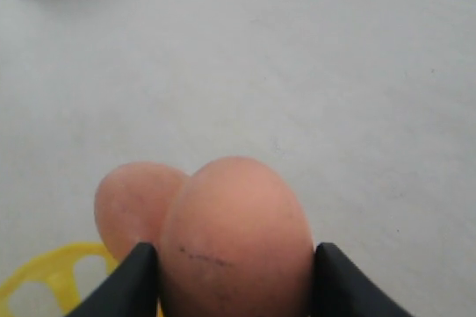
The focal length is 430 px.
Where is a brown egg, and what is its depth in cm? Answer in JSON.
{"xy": [236, 252], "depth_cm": 9.8}
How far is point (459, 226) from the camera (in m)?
0.21
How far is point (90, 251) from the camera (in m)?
0.23
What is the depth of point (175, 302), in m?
0.10
